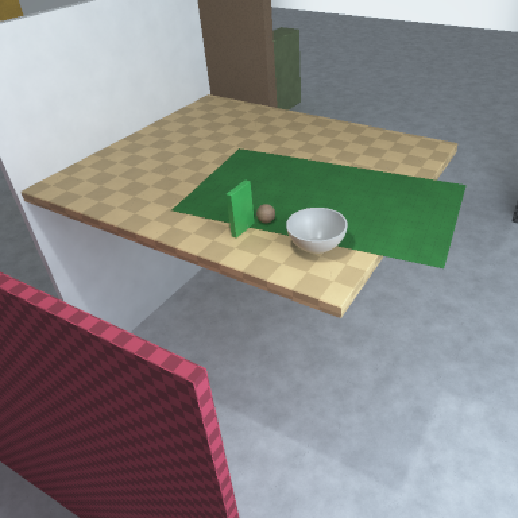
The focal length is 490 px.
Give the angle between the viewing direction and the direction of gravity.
Around 52 degrees.
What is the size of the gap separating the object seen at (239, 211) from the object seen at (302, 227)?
Around 9.8 cm.
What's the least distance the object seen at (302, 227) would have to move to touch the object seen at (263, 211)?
Around 6.7 cm.
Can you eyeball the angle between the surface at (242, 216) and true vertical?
Around 0 degrees.
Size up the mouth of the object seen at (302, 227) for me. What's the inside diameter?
Around 11.0 cm.
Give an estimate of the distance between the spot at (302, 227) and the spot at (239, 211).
Around 13.0 cm.
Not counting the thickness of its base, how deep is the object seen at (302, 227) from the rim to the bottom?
Around 5.0 cm.
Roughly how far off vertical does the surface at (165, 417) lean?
Around 0 degrees.
